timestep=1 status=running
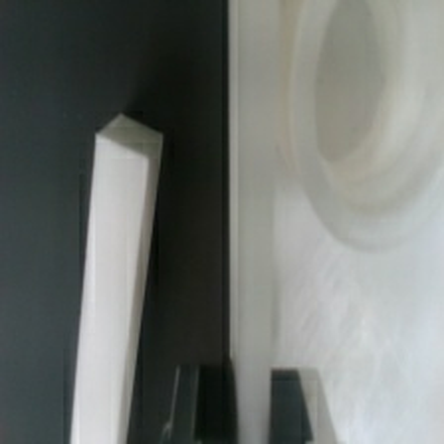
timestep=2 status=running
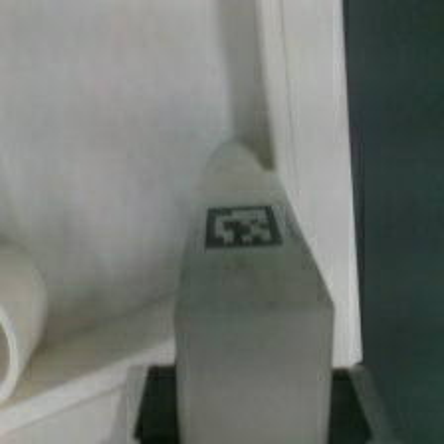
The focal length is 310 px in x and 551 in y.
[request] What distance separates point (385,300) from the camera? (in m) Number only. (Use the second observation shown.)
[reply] 0.163
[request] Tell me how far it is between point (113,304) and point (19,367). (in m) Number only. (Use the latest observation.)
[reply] 0.043
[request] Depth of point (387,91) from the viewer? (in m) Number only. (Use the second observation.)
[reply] 0.144
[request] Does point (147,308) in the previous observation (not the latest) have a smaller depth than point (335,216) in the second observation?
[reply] No.
